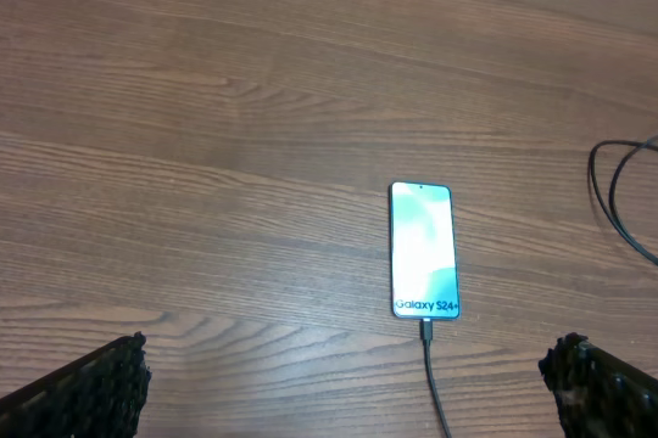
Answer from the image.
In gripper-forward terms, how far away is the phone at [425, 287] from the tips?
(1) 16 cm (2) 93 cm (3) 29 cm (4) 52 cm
(3) 29 cm

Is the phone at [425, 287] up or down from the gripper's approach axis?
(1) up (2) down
(2) down

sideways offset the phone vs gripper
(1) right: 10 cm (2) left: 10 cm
(1) right: 10 cm

